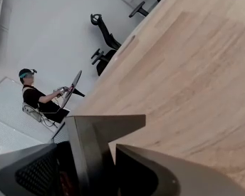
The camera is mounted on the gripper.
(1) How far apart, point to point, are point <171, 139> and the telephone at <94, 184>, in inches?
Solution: Straight line: 4 in.
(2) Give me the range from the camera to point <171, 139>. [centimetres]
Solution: 14 cm, roughly.
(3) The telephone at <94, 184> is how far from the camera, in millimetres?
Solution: 71 mm or so.
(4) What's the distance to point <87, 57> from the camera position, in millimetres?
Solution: The depth is 1985 mm.
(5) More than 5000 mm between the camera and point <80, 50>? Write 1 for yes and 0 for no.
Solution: 0
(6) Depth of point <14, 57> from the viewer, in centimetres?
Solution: About 157 cm.
